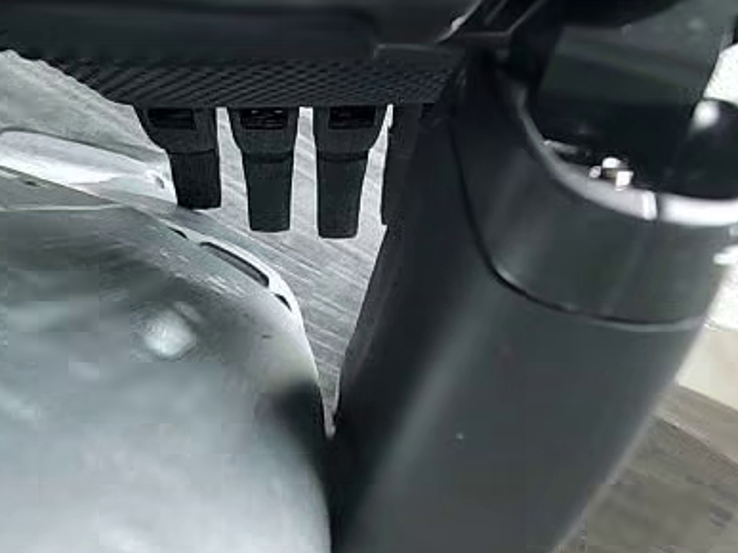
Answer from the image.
1. Has the point at 20,142 got more than 10 inches of space between it and the camera?
yes
2. For the log: distance between the point at 4,313 and the point at 20,142, in inches?
Roughly 17.2 inches.
3. what depth is the point at 113,426 at
[inches]
Somewhere near 3.1 inches.
4. Looking at this photo, what's the depth of the point at 210,401, in inches?
Approximately 3.6 inches.
5. How far from the camera would you say the point at 119,151 is, in inches?
I'd say 19.1 inches.
6. How much distance lies between the point at 113,426 and the point at 210,401, point to point, in inches?
It's about 0.7 inches.
7. How far from the camera would you say the point at 248,121 is, in inches?
Maybe 5.3 inches.
8. How far away from the viewer does the point at 361,90 sit, in inches?
3.3 inches from the camera.
